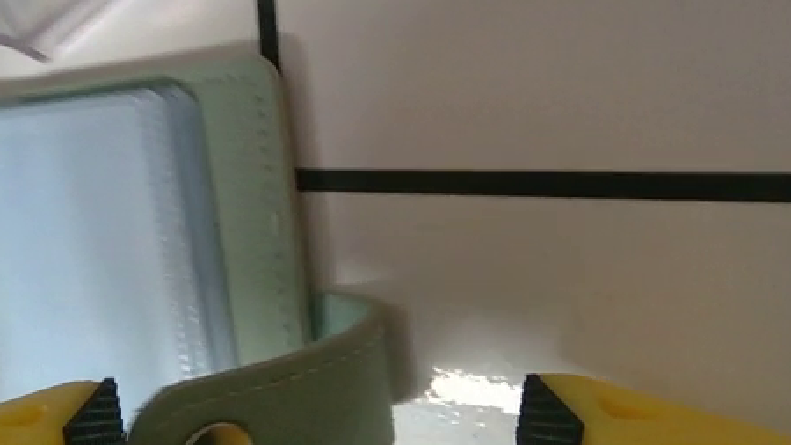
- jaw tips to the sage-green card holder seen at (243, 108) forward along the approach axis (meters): 0.043
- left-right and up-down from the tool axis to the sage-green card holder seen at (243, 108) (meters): left 0.013 and up 0.027
